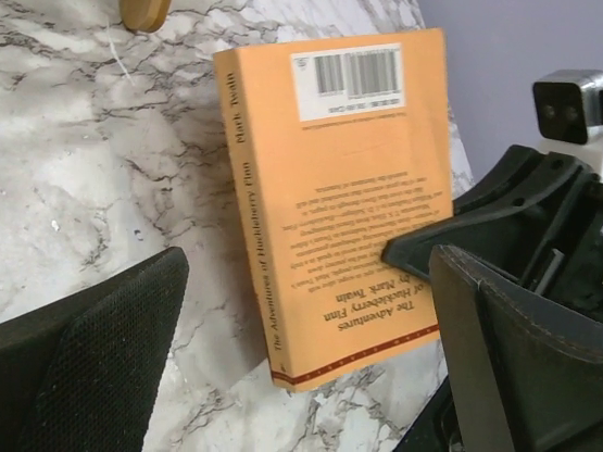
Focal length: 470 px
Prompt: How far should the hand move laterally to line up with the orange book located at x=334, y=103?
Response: right 1.0 cm

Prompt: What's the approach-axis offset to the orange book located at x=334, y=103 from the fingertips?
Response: approx. 9.7 cm

